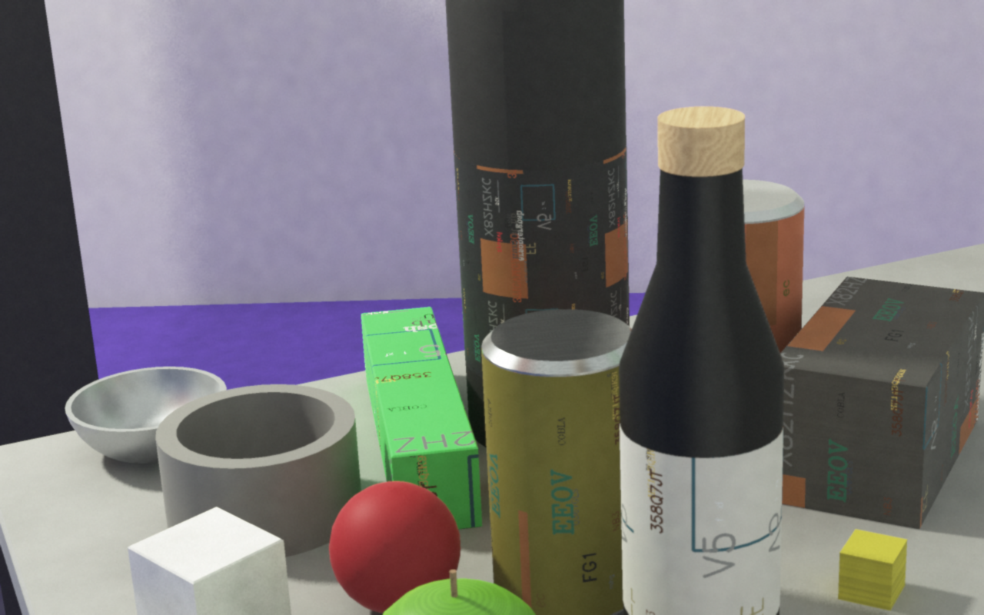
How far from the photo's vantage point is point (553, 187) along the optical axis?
0.783m

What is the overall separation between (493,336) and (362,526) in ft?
0.317

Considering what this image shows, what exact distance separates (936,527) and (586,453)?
0.199m

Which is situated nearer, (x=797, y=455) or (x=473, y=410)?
(x=797, y=455)

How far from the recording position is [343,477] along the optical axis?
0.762 m

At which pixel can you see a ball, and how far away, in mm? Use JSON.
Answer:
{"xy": [392, 543], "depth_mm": 669}

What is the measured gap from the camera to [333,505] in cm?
75.9

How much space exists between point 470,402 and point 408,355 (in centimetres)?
4.2

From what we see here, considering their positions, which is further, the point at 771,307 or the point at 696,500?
the point at 771,307

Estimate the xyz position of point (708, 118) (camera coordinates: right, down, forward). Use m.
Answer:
(0.074, -0.065, 0.555)

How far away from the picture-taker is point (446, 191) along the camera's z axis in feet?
11.946

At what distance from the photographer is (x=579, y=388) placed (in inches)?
25.24

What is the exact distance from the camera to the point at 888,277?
1.066 m

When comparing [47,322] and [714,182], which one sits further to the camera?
[47,322]

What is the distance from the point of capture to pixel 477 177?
795 mm

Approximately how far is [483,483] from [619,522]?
154 mm

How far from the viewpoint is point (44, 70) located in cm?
186.1

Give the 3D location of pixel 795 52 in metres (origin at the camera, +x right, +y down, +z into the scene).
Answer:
(0.657, -0.552, 3.495)

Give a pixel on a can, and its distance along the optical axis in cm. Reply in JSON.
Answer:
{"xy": [556, 459], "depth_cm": 65.2}
